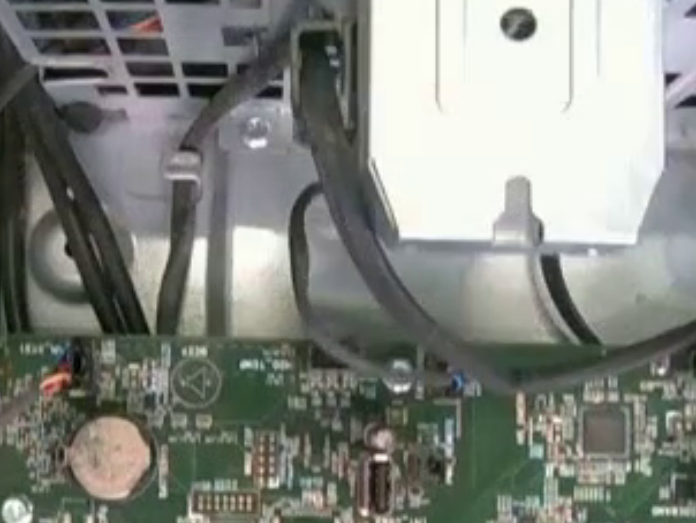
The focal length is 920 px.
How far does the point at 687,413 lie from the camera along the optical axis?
9.17 inches

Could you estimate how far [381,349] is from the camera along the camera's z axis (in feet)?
0.750

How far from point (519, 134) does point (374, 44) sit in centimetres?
2.8

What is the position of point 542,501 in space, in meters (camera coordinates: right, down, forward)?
(0.048, 0.060, 0.226)

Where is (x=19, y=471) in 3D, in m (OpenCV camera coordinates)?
(-0.081, 0.052, 0.217)

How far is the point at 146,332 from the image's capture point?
236 mm

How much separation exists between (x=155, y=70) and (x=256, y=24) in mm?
37

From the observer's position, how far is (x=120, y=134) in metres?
0.251

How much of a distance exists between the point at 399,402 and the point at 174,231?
0.075 meters

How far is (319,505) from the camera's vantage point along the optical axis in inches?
8.71

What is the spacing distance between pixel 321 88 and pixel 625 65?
51mm

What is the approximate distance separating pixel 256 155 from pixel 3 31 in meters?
0.070

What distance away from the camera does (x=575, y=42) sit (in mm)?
158

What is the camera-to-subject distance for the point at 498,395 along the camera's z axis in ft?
0.754

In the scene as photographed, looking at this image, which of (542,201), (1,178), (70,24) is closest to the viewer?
(542,201)

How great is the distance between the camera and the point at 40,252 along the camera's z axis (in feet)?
0.790

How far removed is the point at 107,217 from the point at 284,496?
0.282ft

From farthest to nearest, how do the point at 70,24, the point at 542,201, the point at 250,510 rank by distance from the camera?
1. the point at 250,510
2. the point at 70,24
3. the point at 542,201

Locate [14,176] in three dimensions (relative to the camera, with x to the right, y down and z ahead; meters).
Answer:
(-0.089, -0.023, 0.242)

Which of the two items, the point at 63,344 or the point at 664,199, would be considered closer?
the point at 63,344

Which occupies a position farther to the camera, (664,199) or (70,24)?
(664,199)

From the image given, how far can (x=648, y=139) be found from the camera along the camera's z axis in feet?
0.514

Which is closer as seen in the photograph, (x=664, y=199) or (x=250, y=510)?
(x=250, y=510)
